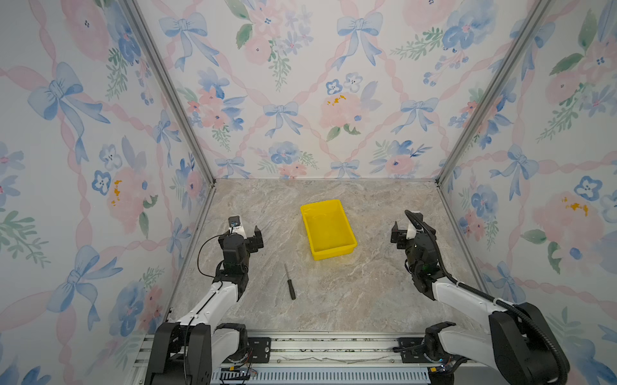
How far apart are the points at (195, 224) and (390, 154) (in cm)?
97.8
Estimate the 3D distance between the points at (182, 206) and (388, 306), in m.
0.91
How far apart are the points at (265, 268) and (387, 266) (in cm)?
47.3
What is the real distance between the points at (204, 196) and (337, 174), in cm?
68.8
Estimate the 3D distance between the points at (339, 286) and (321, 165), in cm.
59.0
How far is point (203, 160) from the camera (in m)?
1.14
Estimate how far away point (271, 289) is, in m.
0.88
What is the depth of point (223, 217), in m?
1.09
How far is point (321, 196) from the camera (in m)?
1.17
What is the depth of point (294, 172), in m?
1.23
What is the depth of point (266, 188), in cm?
119.1
